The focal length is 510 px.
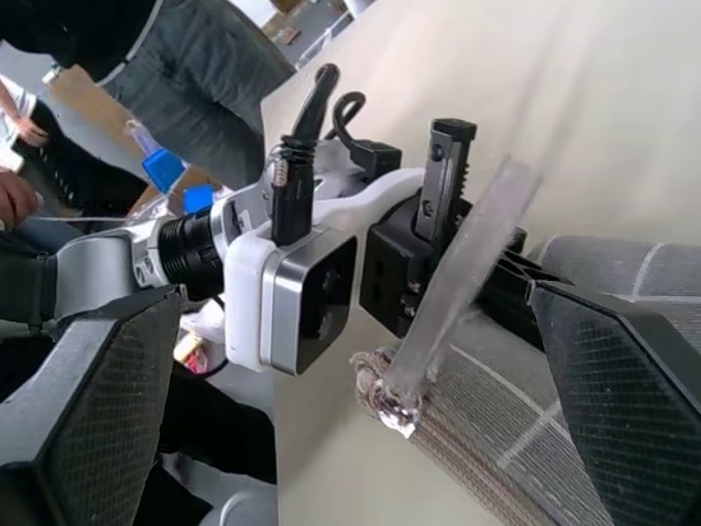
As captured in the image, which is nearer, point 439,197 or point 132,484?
point 132,484

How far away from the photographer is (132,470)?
0.073 metres

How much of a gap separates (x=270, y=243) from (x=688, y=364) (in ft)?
0.382

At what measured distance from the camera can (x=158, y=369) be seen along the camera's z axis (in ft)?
0.282

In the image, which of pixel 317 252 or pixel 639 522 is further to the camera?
pixel 317 252

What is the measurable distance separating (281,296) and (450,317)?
0.176 feet

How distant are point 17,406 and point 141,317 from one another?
2.3cm

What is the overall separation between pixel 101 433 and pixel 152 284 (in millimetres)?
265

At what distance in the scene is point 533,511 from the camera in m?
0.148

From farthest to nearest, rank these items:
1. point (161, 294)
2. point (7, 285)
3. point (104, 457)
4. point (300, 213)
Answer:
1. point (7, 285)
2. point (300, 213)
3. point (161, 294)
4. point (104, 457)

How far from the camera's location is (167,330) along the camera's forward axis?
0.302 ft

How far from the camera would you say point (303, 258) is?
0.513ft

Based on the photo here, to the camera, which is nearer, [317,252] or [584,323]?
[584,323]

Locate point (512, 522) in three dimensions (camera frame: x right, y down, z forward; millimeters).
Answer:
(50, 80, 155)

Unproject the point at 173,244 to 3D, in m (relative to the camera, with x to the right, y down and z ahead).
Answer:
(-0.111, -0.012, 0.311)

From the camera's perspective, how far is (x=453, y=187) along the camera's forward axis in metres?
0.169

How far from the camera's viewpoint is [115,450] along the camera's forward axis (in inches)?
2.70

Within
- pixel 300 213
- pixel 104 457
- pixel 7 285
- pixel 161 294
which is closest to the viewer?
pixel 104 457

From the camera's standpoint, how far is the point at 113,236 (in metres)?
0.322

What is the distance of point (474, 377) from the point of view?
0.561 feet

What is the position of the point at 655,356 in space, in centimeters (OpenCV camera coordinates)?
(4.1, 1.3, 6.8)

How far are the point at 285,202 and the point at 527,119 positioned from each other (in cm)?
21.0

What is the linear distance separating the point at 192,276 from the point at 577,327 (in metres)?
0.263
